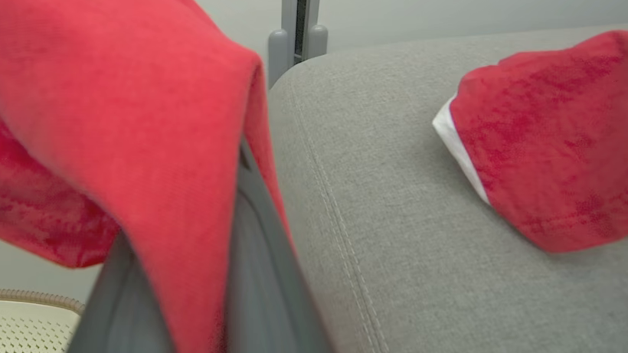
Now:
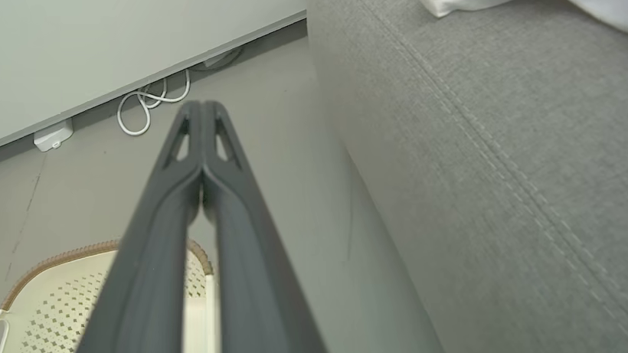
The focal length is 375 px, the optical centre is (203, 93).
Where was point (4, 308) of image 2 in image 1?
out of view
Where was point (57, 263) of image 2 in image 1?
out of view
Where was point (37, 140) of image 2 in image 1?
out of view
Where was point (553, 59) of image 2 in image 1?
[439, 259]
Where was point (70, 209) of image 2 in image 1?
out of view
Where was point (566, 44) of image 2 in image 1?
[452, 249]
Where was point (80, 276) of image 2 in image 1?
out of view
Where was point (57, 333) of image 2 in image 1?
out of view
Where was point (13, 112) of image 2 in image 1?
out of view
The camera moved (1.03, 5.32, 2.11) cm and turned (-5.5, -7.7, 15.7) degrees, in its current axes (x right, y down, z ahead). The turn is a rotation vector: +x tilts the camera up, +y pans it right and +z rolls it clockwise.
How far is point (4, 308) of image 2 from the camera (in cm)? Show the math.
Same point in image 1: out of view, so can't triangulate
Depth ~ 46.0 cm
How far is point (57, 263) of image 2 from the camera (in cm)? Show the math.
Same point in image 1: out of view, so can't triangulate
Depth ~ 47.1 cm
